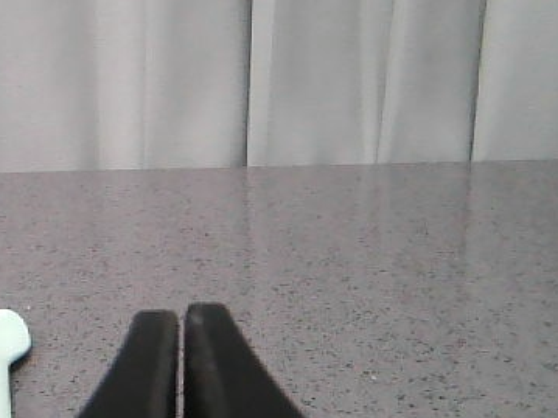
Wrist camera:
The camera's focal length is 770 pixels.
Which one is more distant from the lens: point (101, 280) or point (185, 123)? point (185, 123)
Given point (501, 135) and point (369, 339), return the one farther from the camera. point (501, 135)
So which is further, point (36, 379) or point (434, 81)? point (434, 81)
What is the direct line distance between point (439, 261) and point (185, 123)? about 0.315 m
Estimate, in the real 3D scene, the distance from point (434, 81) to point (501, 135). about 0.090 m
